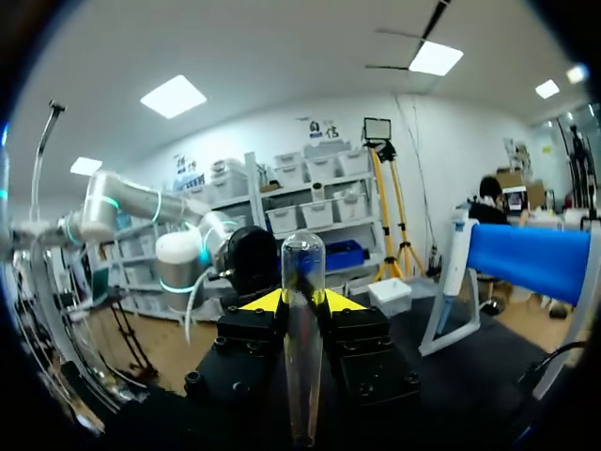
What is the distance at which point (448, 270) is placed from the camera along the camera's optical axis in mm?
242

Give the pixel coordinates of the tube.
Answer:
(302, 377)

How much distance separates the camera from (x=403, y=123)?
225.3 centimetres

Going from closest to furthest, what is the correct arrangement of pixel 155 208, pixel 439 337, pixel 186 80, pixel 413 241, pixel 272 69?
pixel 439 337 → pixel 155 208 → pixel 186 80 → pixel 272 69 → pixel 413 241

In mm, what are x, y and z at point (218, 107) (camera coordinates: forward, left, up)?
(2115, 1125, 1458)

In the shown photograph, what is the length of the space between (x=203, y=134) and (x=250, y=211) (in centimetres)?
142.7

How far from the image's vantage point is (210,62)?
1287 mm

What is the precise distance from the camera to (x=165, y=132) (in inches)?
87.42

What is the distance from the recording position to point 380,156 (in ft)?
6.64

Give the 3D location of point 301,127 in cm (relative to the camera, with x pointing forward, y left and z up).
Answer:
(235.5, 3.4, 117.9)

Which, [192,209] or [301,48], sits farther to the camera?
[301,48]

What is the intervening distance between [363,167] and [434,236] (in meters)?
1.42

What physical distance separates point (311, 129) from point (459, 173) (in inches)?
88.33

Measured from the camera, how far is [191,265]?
32.8 cm

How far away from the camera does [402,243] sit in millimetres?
1848

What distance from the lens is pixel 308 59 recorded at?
5.125 feet

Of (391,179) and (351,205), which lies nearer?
(351,205)

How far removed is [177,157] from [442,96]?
436.3cm
